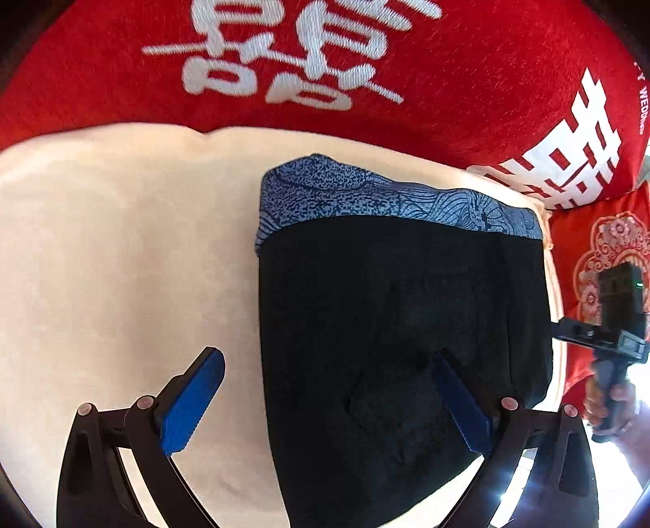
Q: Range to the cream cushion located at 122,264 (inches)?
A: around 5.3 in
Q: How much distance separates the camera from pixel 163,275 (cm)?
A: around 14.9 cm
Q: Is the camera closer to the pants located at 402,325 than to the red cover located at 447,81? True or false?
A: true
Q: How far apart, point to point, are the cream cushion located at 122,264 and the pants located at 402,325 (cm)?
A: around 18.5 cm
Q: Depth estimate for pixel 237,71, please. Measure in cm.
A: around 12.7 cm
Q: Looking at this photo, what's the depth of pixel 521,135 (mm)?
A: around 182 mm
